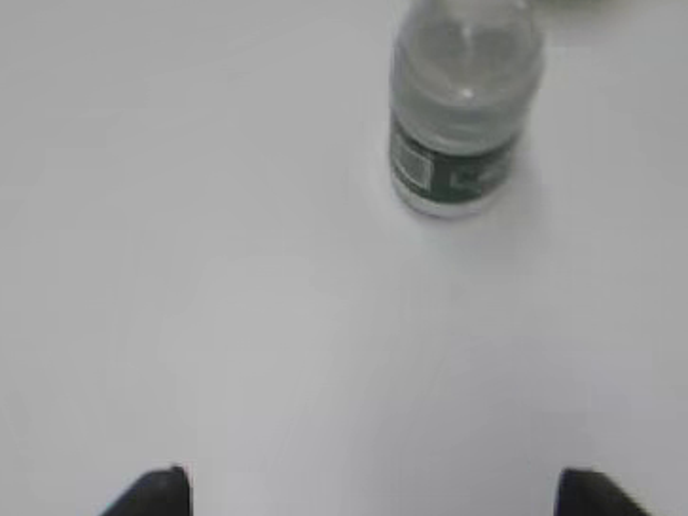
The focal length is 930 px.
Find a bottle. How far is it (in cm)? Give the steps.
Pixel: (469, 46)
Edges: (393, 59), (541, 59)
Size in pixels = 541 − 393 = 148 px
Actual size ≈ 5.4 cm
Distance from the camera = focal length × actual size ÷ size in pixels = 930 × 5.4 ÷ 148 = 33.9 cm
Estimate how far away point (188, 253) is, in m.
0.446
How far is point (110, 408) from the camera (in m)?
0.425
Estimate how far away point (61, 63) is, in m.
0.481
